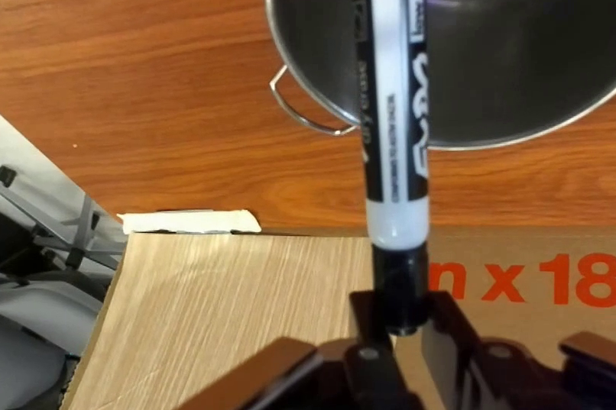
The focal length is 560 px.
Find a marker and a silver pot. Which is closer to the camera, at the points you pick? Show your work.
Marker: pixel (384, 56), depth ≈ 13.0 cm
Silver pot: pixel (536, 52), depth ≈ 17.2 cm
Depths: 13.0 < 17.2
Closer to the camera: marker
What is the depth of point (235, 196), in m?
0.36
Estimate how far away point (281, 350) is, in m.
0.13
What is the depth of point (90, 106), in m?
0.31
